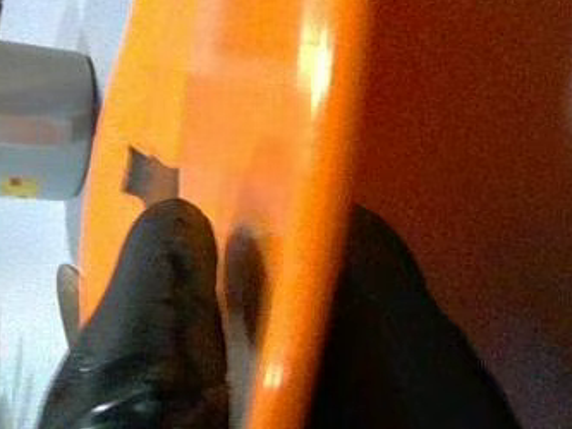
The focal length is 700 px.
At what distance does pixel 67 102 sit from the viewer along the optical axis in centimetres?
31.3

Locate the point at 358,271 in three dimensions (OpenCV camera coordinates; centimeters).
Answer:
(0.7, 0.6, 7.0)

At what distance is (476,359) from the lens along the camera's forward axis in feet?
0.224

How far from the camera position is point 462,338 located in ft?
0.228

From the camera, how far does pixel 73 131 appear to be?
308 mm

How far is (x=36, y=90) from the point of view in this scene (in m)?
0.310

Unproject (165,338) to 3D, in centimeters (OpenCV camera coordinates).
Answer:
(-1.1, 1.2, 6.5)

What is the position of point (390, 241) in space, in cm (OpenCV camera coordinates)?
(1.1, 0.3, 7.7)

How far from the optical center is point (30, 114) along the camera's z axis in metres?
0.301

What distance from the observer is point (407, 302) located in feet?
0.226

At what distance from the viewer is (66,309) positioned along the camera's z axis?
29.4 centimetres

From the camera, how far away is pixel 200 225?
8.3cm
